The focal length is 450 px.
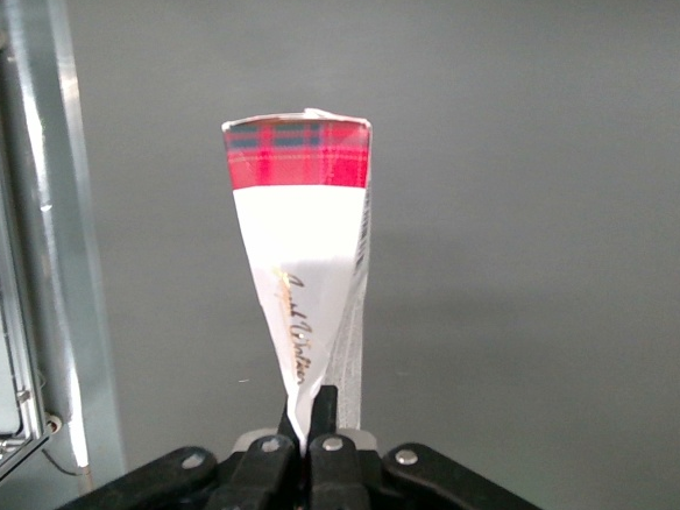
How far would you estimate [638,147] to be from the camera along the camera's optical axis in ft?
1.750

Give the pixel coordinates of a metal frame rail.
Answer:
[48, 209]

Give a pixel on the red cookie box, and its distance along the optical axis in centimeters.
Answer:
[304,278], 13.5 centimeters

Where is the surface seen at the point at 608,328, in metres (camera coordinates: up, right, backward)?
(-0.095, 0.345, -0.574)

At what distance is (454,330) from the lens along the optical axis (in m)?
0.581

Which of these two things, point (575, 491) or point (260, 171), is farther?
point (575, 491)

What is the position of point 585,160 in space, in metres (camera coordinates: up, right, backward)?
(0.114, 0.293, -0.538)

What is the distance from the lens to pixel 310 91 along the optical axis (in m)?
0.532

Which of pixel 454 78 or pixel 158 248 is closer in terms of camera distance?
pixel 454 78

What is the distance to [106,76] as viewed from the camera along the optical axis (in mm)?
533

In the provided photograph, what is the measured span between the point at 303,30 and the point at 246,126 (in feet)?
1.464

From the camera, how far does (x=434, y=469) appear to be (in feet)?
0.337

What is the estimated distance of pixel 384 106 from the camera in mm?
533

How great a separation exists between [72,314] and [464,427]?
0.541m

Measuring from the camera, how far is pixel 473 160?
54.1 cm

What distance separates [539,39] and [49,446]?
2.704ft

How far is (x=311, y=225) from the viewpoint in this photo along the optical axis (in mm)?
133

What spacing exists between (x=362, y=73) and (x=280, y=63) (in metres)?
0.097

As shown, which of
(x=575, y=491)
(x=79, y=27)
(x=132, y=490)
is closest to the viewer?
(x=132, y=490)
